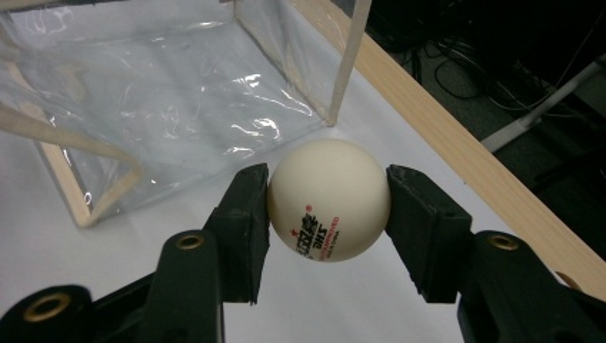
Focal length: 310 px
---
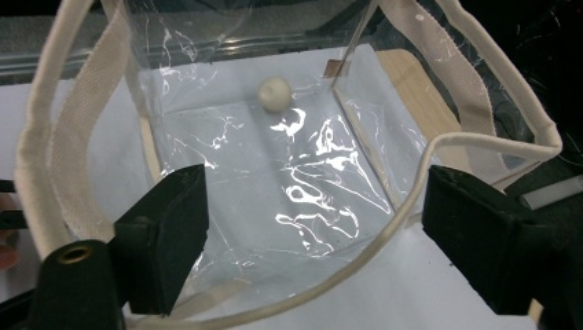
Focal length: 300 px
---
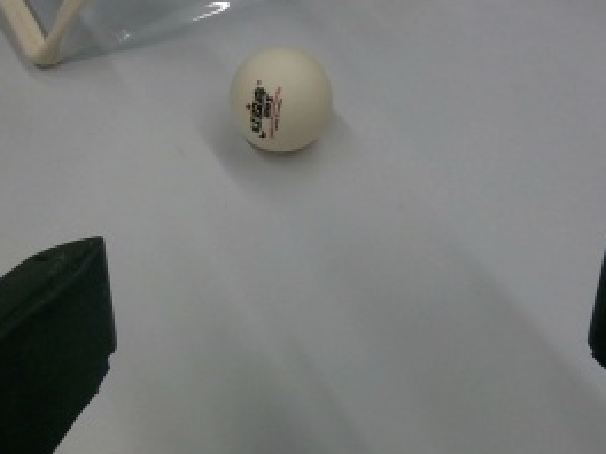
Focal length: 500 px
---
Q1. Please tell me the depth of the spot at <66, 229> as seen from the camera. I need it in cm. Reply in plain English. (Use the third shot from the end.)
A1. Looks like 22.8 centimeters.

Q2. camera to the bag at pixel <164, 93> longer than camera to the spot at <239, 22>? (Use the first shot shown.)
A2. No

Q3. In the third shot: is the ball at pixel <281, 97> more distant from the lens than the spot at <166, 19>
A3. No

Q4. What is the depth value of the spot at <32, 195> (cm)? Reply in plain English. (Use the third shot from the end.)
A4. The depth is 23.6 centimeters.

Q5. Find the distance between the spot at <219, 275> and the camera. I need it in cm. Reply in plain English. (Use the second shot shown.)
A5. 27.6 centimeters from the camera.

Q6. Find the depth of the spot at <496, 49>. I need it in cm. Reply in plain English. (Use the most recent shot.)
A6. Somewhere near 25.1 centimeters.

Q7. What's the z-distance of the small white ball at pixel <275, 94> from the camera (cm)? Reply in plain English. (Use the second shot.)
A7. 37.6 centimeters, roughly.

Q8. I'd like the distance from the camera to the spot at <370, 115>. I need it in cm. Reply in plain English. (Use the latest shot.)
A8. About 22.0 centimeters.

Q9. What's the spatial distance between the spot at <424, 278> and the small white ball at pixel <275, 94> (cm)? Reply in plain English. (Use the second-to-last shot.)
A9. It comes to 27.1 centimeters.

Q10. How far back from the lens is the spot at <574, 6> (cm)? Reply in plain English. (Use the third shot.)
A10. The camera is 27.7 centimeters from the spot at <574, 6>.

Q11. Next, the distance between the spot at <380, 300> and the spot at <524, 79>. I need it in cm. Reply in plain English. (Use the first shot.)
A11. The distance is about 187.1 centimeters.

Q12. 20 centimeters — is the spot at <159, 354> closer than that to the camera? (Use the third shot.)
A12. Yes

